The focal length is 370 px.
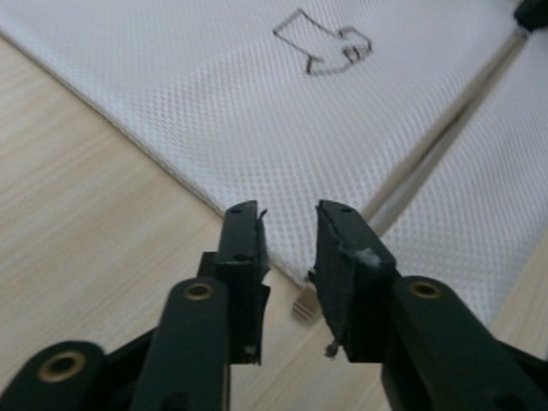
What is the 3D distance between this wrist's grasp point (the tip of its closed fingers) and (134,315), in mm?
82

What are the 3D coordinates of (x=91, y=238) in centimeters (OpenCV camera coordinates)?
(-8.3, 1.5, 16.3)

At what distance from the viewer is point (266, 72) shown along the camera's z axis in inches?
9.39

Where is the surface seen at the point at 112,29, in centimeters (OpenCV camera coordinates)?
(-10.8, -11.7, 24.0)

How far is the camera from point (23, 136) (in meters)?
0.187

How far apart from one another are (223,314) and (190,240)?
4.43 inches

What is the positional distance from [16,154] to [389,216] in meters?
0.192

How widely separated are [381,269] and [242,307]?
1.13 inches

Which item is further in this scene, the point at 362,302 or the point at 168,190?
the point at 168,190

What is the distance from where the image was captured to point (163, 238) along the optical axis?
0.169m

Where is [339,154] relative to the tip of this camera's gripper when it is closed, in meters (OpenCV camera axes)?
(0.031, -0.035, 0.097)

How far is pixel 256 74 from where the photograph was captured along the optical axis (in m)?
0.236

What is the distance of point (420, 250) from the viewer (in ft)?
0.601

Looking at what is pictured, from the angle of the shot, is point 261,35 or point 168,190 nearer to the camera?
point 168,190

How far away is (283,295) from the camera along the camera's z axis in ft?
0.534

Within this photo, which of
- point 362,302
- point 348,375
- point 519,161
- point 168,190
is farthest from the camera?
point 519,161

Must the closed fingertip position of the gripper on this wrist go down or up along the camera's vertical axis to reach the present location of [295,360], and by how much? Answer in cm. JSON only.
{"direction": "down", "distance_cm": 5.6}

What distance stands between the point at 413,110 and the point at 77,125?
200 millimetres

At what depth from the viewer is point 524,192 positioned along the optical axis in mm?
214

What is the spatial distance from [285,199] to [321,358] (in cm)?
7.7

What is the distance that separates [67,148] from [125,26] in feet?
0.352

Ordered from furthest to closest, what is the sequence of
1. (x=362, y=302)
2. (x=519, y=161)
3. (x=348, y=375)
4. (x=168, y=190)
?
1. (x=519, y=161)
2. (x=168, y=190)
3. (x=348, y=375)
4. (x=362, y=302)

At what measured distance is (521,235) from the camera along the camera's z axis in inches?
7.76

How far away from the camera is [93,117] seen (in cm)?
20.0

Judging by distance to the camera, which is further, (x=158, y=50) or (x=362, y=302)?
(x=158, y=50)

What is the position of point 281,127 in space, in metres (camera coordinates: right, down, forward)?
(0.004, -0.045, 0.215)

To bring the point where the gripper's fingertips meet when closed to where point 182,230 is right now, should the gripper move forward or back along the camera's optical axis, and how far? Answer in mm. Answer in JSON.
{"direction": "forward", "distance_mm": 60}
